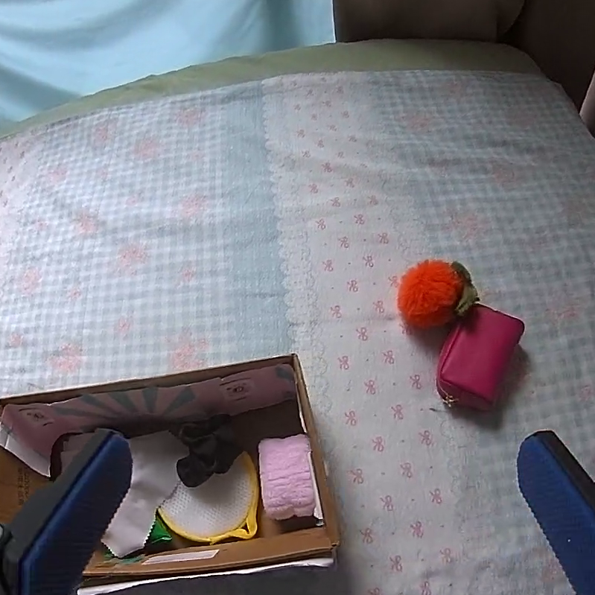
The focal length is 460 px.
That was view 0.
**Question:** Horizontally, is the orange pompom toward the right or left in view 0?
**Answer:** right

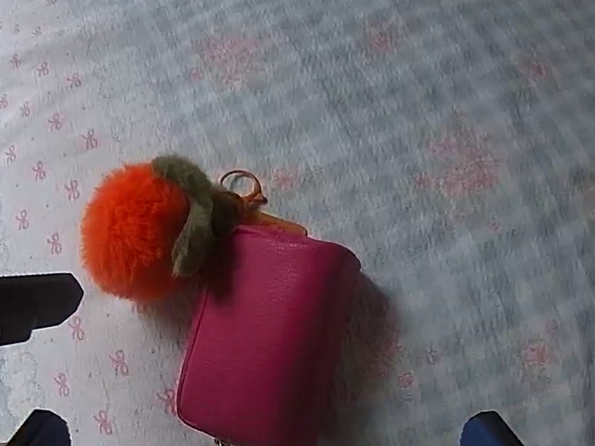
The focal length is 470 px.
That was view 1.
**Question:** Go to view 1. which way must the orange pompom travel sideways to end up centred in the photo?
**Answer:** right

